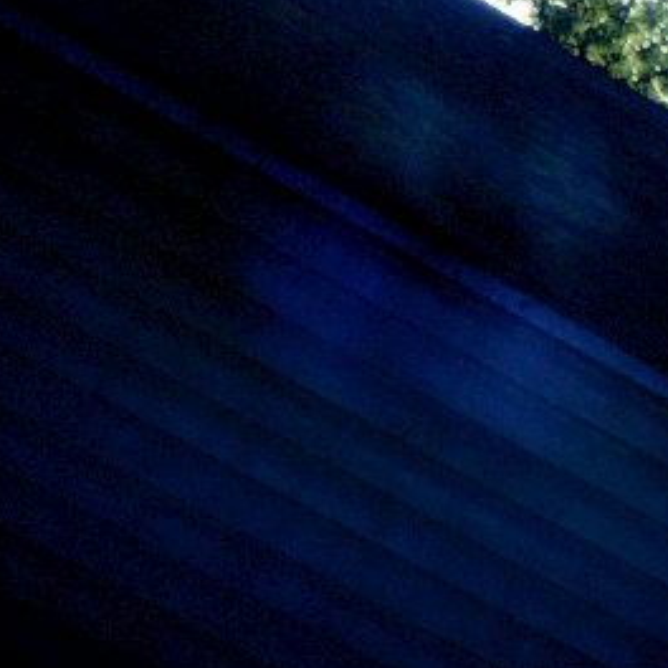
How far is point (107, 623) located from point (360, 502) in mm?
1218

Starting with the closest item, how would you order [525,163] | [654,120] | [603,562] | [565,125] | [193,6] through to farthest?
[193,6]
[525,163]
[603,562]
[565,125]
[654,120]

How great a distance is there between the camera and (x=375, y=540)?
376 centimetres

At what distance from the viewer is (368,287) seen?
3.59 metres

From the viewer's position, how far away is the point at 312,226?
357cm

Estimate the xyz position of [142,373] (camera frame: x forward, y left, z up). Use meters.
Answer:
(3.75, 0.80, -0.15)

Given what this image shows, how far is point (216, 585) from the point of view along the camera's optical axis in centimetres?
386

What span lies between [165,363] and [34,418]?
608 millimetres

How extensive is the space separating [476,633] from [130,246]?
2.31 m

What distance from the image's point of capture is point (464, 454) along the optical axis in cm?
366

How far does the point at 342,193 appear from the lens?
2.32m

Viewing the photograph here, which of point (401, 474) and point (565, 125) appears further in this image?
point (565, 125)

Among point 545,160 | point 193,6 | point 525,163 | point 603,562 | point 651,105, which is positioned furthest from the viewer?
point 651,105

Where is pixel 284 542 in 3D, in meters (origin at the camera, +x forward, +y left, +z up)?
(3.80, 0.19, -0.90)

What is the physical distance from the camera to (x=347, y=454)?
371 cm

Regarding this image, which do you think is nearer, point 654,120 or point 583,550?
point 583,550

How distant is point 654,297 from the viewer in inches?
101

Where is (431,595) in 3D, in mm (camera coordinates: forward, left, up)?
(3775, -458, -1157)

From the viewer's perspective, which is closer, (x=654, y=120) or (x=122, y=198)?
(x=122, y=198)

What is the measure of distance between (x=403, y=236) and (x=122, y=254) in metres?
1.74

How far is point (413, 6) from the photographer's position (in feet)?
17.9

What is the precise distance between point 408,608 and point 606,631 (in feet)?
2.97

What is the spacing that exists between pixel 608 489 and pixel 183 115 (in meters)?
2.49
